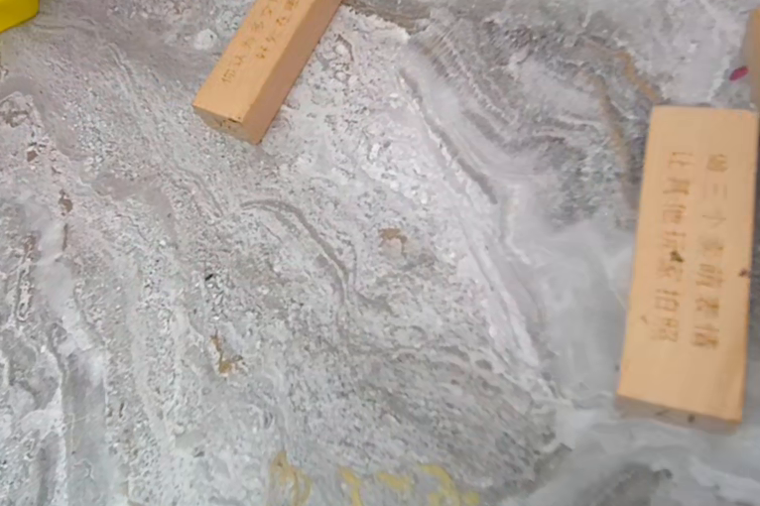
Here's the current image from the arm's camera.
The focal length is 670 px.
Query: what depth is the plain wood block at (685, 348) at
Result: ~154 millimeters
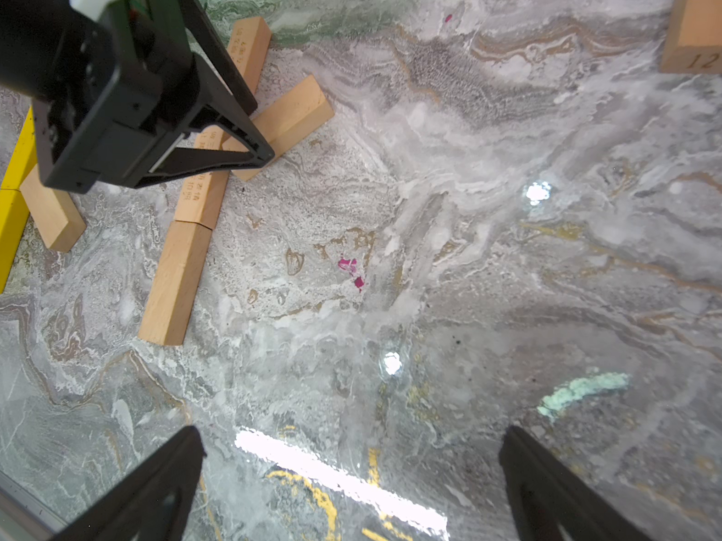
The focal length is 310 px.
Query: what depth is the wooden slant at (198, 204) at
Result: ~206 millimeters
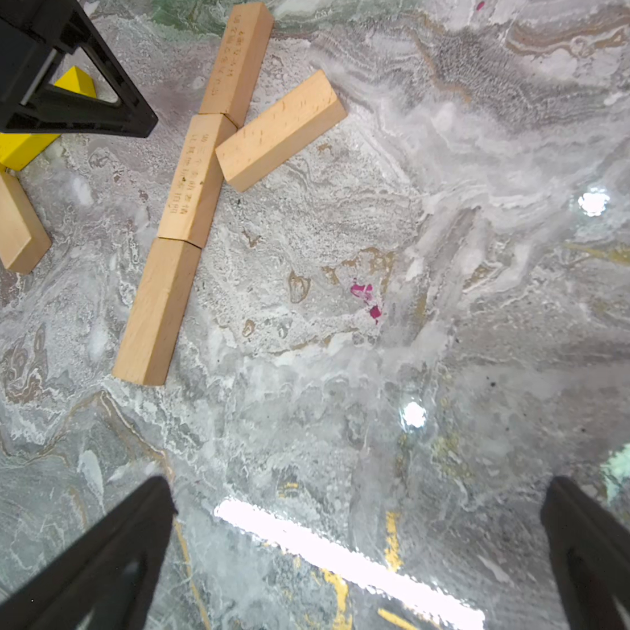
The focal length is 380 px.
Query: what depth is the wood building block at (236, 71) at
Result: ~233 millimeters
